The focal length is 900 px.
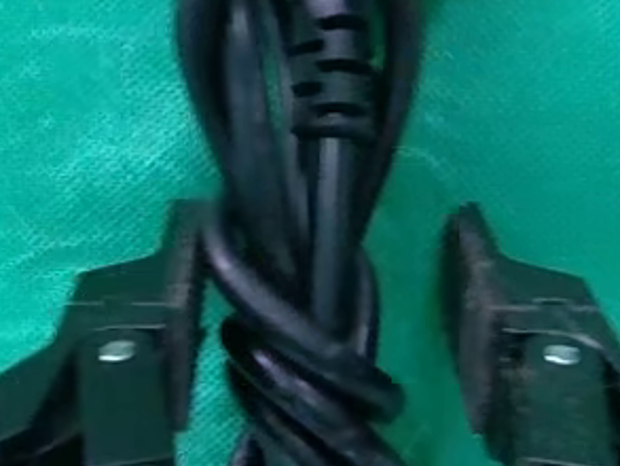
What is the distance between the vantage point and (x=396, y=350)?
17.5cm

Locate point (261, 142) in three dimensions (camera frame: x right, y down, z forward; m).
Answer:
(-0.007, -0.013, 0.134)

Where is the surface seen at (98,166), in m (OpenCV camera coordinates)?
(-0.042, -0.013, 0.177)

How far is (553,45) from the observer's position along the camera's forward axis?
0.17 metres

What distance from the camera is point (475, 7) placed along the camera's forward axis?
0.17 meters

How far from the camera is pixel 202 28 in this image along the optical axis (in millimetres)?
128

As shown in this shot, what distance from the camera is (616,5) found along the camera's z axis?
0.17 meters

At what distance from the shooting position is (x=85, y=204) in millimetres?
177

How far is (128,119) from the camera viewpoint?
0.577 ft

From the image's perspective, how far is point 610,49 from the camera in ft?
0.55

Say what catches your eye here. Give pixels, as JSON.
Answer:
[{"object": "bundled cord", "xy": [307, 259]}]
